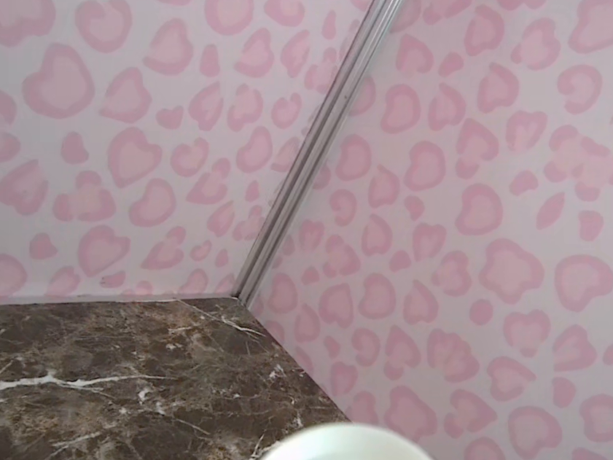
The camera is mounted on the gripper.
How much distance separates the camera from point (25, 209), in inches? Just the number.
23.5
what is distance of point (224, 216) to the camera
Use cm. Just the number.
82.0
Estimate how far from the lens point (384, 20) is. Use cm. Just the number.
80.9
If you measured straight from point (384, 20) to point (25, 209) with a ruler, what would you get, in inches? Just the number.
22.4
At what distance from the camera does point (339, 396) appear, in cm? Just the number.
81.7
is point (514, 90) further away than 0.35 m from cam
yes
